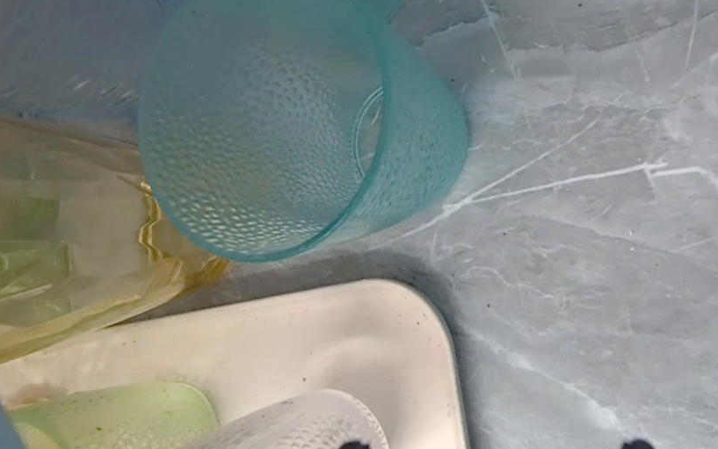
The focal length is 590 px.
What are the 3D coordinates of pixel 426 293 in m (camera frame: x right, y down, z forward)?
(0.033, 0.028, 0.275)

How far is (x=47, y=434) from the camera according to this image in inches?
10.10

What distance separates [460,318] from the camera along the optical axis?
268mm

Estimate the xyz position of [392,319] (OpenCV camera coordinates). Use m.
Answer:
(0.018, 0.039, 0.279)

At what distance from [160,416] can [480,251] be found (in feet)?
0.492

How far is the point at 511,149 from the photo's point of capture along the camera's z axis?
254 mm

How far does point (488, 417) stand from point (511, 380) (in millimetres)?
18

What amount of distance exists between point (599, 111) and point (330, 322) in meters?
0.152

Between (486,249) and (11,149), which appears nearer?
(11,149)

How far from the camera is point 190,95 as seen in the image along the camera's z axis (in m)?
0.189

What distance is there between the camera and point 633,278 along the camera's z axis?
233 mm

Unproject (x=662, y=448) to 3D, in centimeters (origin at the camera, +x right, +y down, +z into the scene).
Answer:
(12.3, 8.6, 23.2)

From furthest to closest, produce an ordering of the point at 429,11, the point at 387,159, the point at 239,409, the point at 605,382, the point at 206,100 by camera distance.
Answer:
the point at 239,409
the point at 429,11
the point at 605,382
the point at 206,100
the point at 387,159

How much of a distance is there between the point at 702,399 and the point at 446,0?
0.196 metres

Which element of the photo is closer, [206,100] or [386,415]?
[206,100]

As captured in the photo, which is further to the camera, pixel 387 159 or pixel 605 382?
pixel 605 382

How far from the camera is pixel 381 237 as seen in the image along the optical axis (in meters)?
0.284

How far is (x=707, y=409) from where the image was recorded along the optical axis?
0.732 feet

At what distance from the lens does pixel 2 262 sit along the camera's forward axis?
204 millimetres

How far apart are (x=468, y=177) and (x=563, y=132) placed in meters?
0.047

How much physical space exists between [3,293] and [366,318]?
13.2 cm

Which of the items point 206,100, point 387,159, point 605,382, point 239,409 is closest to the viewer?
point 387,159

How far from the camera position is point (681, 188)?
0.222 m
